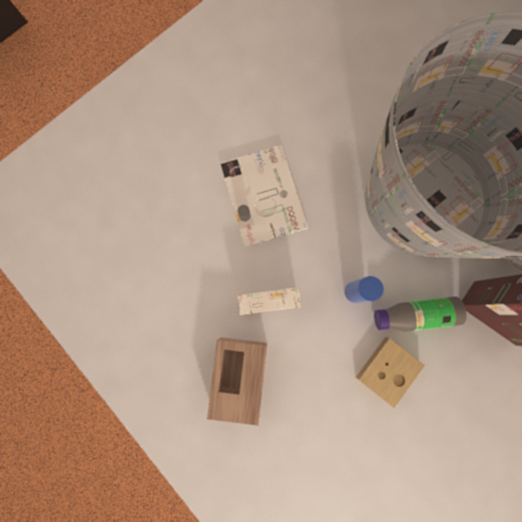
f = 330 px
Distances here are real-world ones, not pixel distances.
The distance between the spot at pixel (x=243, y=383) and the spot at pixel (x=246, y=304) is 0.109 m.
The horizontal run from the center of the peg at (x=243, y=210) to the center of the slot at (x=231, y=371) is 0.236 m.
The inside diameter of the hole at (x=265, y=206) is 0.036 m.
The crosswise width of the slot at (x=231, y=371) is 0.029 m.
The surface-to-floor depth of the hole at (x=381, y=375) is 0.007 m.
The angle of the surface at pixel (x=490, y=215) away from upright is 11 deg.
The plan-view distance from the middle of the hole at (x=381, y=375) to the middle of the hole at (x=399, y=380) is 0.025 m.
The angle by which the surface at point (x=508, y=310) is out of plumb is 0 deg.
